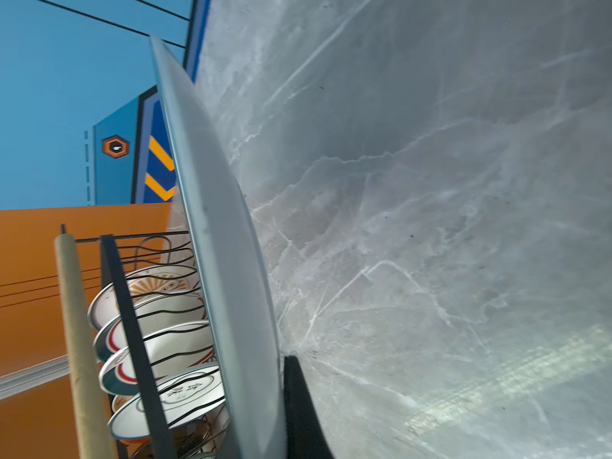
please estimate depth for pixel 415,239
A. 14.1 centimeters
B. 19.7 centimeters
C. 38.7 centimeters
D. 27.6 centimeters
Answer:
B.
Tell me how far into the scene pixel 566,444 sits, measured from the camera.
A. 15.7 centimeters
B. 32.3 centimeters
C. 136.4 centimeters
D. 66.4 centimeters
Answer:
A.
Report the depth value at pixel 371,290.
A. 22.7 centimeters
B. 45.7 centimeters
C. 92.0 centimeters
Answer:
A.
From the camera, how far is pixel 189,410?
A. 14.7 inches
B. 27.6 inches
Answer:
A.
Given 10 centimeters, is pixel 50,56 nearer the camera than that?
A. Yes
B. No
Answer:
B.
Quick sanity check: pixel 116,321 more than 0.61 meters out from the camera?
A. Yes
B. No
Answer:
B.
